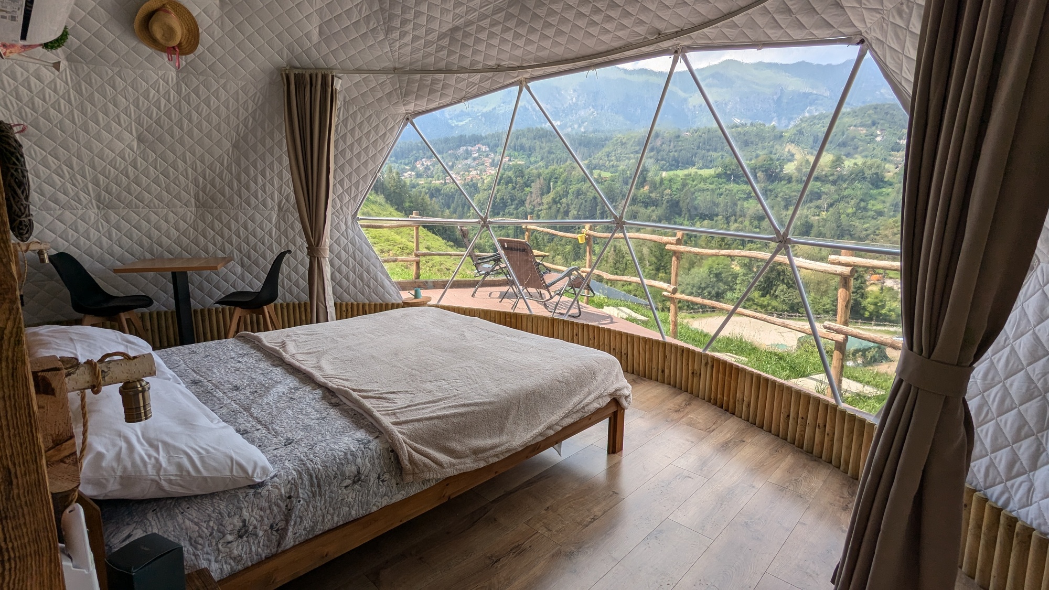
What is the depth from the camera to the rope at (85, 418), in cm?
79.5
